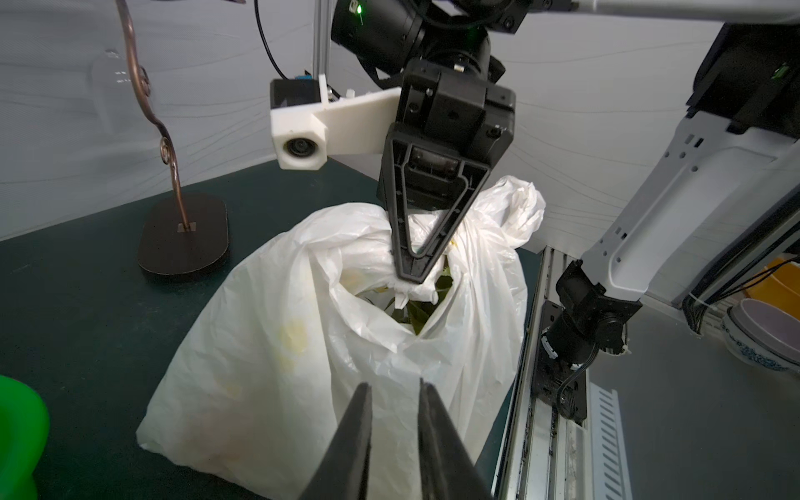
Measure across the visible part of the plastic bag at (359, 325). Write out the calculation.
Actual size ≈ 17.6 cm
Edge pixels: (232, 270), (507, 390)
Apparent size = √((507 − 232)² + (390 − 270)²) = 300 px
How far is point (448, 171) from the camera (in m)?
0.168
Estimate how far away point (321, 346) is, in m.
0.140
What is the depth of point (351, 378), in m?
0.144
